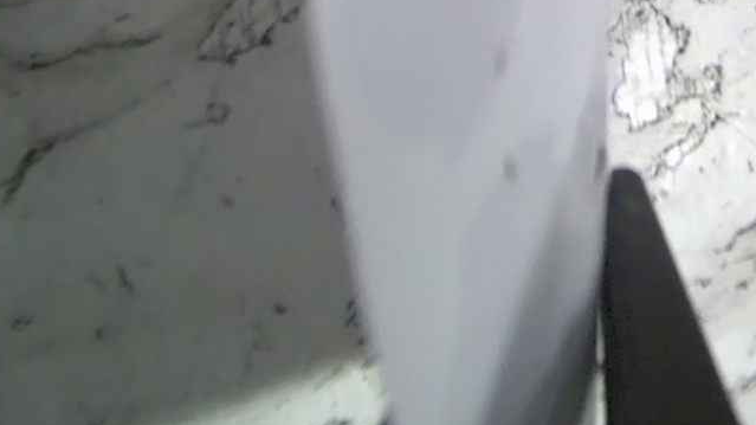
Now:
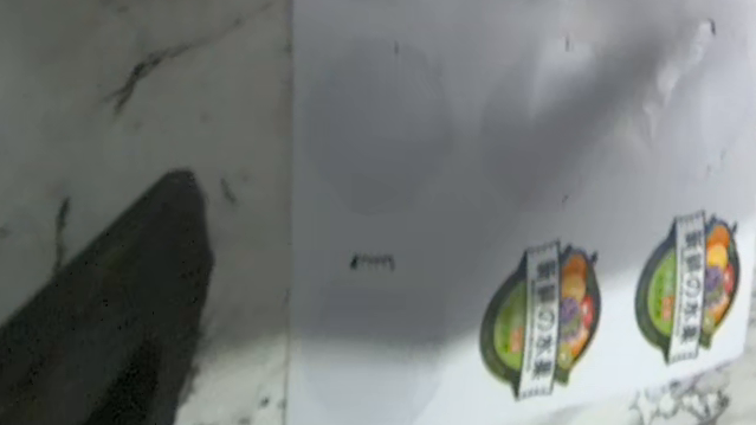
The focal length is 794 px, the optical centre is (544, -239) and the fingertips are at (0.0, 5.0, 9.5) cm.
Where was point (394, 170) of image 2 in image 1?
[293, 240]
